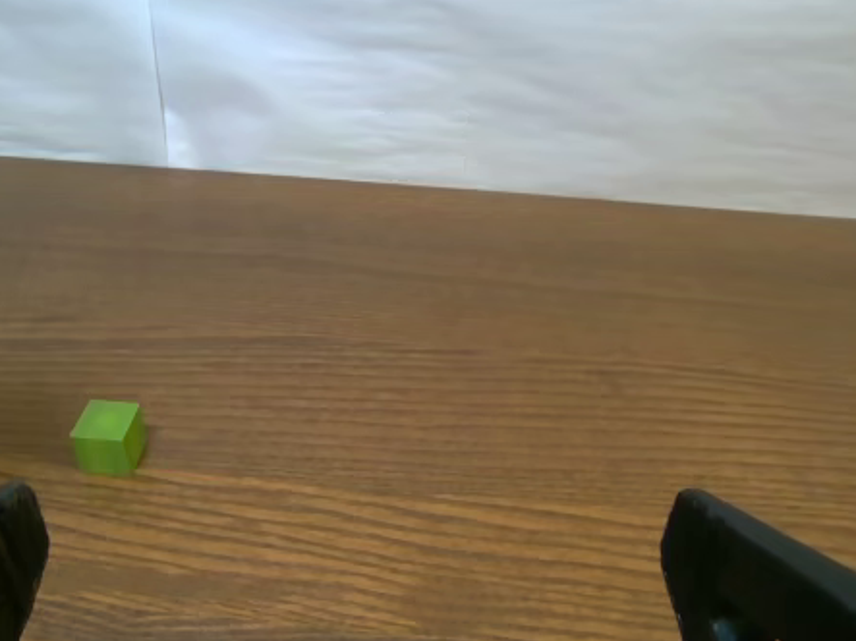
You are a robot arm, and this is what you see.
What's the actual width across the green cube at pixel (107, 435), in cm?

around 3.4 cm

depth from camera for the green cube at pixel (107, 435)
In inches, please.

around 12.3 in

